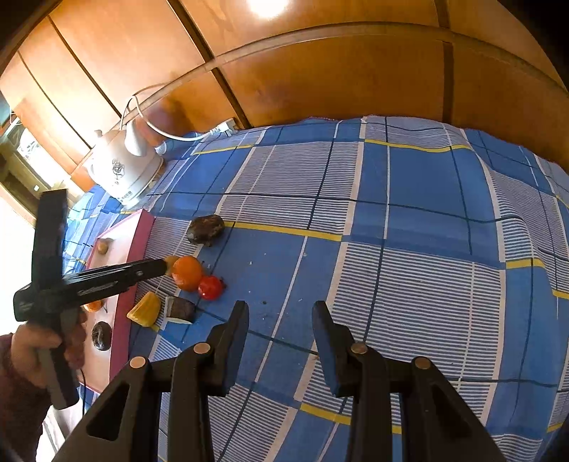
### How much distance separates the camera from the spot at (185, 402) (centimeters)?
4.8cm.

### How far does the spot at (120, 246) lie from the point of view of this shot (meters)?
0.347m.

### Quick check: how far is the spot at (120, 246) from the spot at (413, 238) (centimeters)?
47.1cm.

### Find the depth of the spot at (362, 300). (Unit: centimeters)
17.4cm.

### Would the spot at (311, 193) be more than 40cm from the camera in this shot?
No.

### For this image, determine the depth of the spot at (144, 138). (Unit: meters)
0.356m.

